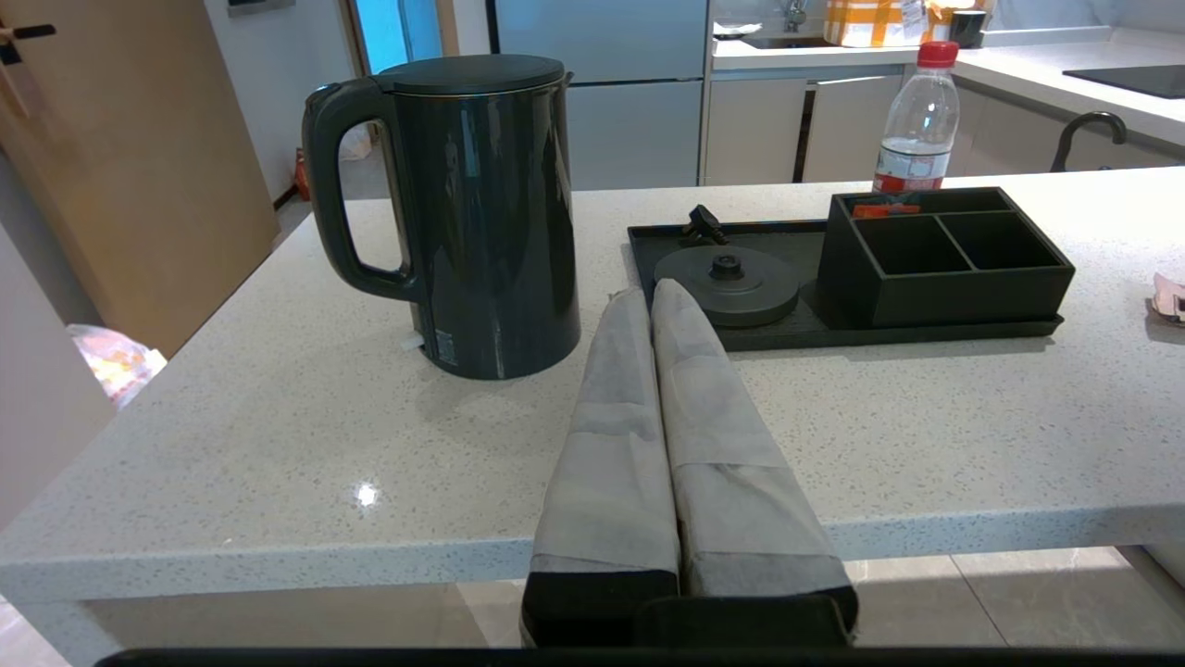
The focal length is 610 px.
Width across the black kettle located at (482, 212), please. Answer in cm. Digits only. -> 17.9
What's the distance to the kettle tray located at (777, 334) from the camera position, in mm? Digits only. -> 511
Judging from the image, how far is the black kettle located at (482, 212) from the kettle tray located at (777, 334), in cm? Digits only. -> 26.4
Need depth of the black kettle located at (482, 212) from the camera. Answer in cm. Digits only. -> 41.7
